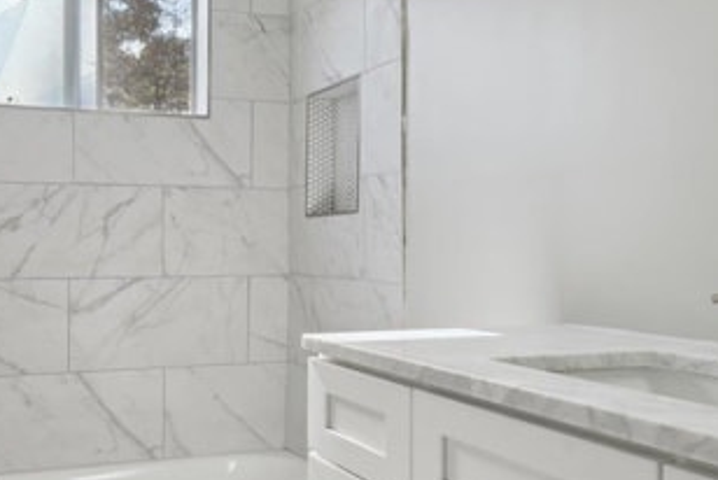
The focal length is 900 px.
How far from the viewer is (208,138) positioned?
3285 millimetres

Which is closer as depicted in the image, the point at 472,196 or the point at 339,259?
the point at 472,196

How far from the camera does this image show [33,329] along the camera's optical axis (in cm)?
301

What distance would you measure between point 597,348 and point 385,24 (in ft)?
4.90

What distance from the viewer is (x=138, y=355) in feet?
10.4

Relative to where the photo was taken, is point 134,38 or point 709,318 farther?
point 134,38

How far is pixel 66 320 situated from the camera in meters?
3.06

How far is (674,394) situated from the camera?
1438 millimetres

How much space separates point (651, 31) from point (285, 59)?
1883mm

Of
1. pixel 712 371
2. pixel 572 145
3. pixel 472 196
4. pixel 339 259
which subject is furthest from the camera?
pixel 339 259

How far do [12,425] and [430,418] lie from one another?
217cm

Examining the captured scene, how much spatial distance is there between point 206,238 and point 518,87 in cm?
153

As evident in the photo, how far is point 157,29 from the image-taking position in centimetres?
337

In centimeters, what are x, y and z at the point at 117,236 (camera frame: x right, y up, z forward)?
(-86, 1, 313)

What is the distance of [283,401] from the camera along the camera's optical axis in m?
3.38

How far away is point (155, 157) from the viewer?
10.5 ft

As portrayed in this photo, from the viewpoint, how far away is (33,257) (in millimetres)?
3015

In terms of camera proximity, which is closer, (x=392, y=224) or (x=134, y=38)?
(x=392, y=224)

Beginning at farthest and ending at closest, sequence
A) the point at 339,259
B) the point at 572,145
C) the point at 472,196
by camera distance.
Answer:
the point at 339,259 → the point at 472,196 → the point at 572,145

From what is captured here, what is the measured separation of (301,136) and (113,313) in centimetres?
93

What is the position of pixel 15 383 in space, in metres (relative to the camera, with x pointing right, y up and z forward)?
(-1.18, -0.49, 2.99)

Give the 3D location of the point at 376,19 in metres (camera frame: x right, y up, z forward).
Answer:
(0.05, 0.67, 2.76)

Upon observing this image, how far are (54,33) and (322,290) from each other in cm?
136
